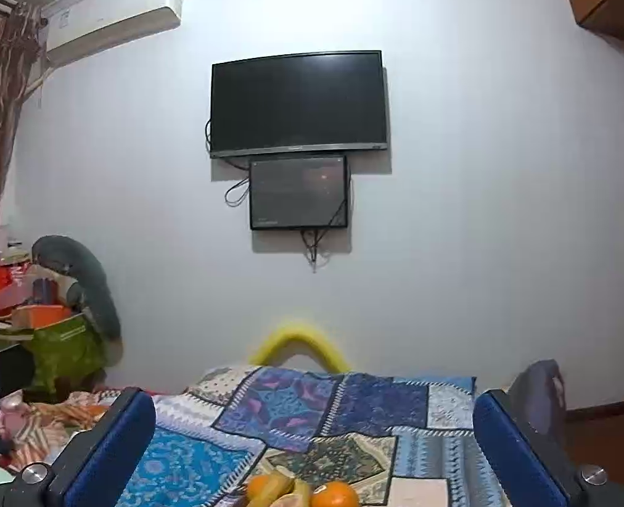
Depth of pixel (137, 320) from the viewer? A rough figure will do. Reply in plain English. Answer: The range from the camera to pixel (137, 320) is 66 inches.
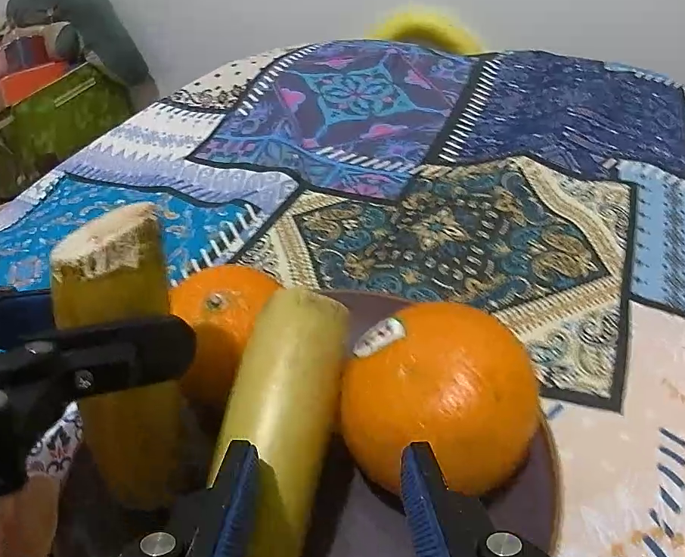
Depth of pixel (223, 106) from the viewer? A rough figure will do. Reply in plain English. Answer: The range from the camera to pixel (223, 106) is 17 inches.
